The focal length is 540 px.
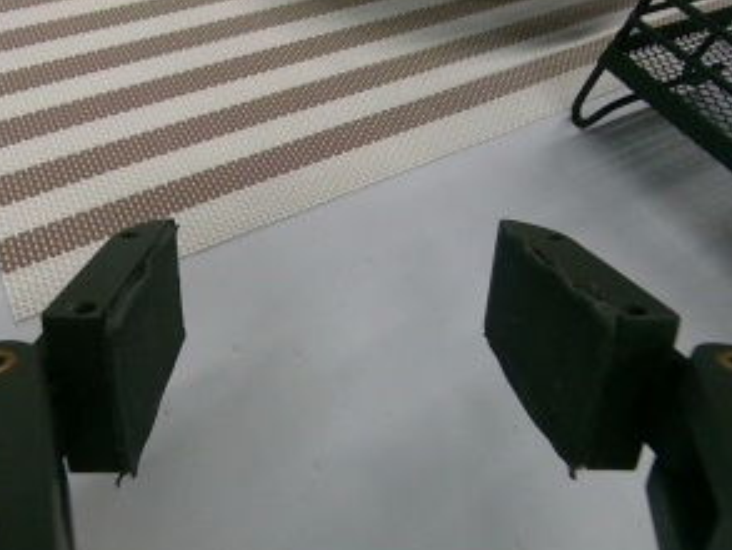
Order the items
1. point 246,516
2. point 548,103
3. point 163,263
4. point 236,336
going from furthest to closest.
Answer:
point 548,103, point 236,336, point 246,516, point 163,263

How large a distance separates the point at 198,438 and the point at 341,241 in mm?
66

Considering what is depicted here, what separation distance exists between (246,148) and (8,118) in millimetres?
75

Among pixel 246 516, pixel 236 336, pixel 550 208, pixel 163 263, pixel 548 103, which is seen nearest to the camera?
pixel 163 263

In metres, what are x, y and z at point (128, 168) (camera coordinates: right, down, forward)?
(-0.071, -0.032, 0.155)

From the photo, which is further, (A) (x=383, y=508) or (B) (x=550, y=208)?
(B) (x=550, y=208)

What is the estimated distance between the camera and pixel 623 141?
198 mm

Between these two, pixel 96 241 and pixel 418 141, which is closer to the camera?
pixel 96 241

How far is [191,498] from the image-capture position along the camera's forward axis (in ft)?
0.371

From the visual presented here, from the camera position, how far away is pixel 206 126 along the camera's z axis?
16.8 centimetres

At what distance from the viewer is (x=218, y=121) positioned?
0.170m

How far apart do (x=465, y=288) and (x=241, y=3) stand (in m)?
0.143

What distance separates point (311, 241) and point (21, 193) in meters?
0.084

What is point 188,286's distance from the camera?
0.453 feet

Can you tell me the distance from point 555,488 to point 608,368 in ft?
0.212

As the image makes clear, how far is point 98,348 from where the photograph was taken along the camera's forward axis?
0.223ft

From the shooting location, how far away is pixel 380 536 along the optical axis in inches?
4.61

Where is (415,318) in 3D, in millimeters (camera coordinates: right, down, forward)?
(13, 12, 146)

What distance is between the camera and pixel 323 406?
0.129 meters

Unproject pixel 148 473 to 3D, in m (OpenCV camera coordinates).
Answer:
(-0.047, 0.043, 0.114)

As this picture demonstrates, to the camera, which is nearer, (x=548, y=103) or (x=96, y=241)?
(x=96, y=241)

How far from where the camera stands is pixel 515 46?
218 millimetres

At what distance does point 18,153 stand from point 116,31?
0.064 meters
